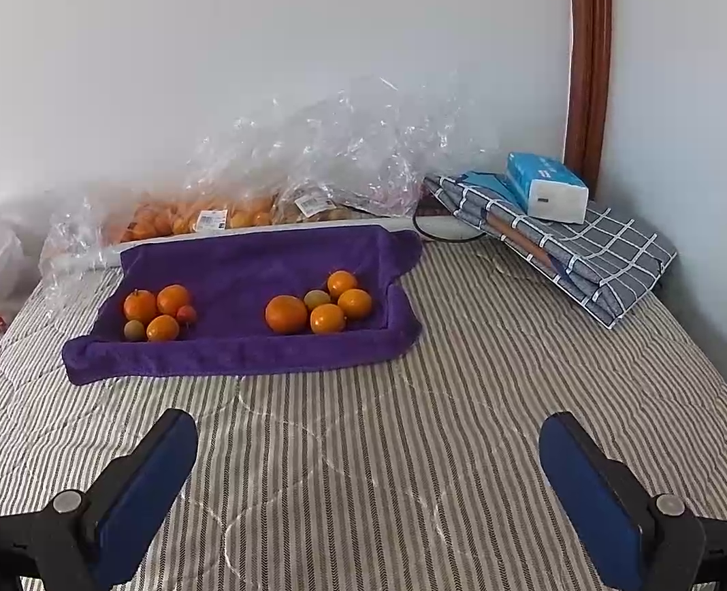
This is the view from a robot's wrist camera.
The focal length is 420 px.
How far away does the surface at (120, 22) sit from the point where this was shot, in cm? 49
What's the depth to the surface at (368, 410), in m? 0.35
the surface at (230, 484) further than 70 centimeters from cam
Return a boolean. false
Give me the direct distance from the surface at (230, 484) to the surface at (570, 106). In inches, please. 30
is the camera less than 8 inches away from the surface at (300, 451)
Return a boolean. false
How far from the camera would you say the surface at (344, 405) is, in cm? 35
